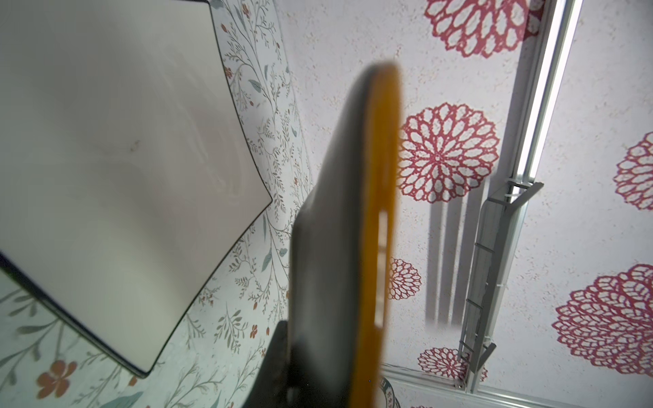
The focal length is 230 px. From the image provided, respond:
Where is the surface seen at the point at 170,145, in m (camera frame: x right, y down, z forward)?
(-0.123, -0.048, 0.207)

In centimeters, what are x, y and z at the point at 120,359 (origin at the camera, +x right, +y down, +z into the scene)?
(-11.8, 9.3, 14.4)

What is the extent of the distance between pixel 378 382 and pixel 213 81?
0.951 feet

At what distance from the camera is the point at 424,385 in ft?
2.796

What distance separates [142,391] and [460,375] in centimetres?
102.4

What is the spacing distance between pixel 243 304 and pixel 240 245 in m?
0.071

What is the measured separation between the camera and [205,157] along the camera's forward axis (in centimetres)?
24.5

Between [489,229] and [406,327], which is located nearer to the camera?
[489,229]

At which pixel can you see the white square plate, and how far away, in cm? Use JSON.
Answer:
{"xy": [116, 159], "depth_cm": 16.7}

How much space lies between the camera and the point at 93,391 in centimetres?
15.1

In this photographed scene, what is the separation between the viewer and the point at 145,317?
16.9 cm

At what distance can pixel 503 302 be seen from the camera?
2.001 ft

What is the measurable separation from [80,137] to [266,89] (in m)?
0.264

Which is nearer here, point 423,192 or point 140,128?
point 140,128

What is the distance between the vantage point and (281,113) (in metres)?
0.410

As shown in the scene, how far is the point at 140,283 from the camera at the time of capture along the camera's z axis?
18.1 cm

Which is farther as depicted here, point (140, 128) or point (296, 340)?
point (140, 128)

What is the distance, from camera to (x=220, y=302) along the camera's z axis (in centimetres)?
25.9
